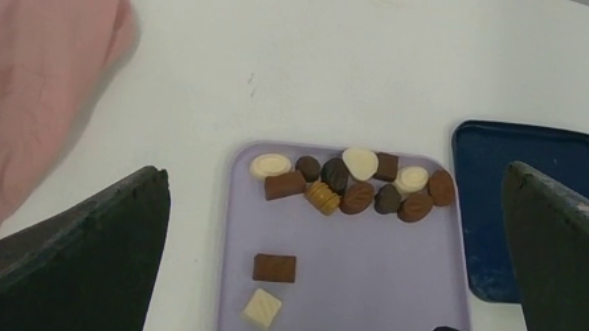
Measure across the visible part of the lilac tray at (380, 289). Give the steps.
Actual span: about 21.7 cm
Edge pixels: (222, 279), (466, 299)
Span in the image = sqrt((466 - 222)^2 + (299 - 279)^2) = 245 px
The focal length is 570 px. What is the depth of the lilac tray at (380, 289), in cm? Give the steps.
Depth = focal length * actual span / span in the image = 570 * 21.7 / 245 = 50.5 cm
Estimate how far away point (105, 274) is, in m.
0.108
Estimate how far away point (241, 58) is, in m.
0.581
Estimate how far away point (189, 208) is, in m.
0.496
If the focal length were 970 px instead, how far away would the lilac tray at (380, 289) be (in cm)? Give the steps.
Depth = focal length * actual span / span in the image = 970 * 21.7 / 245 = 85.9 cm
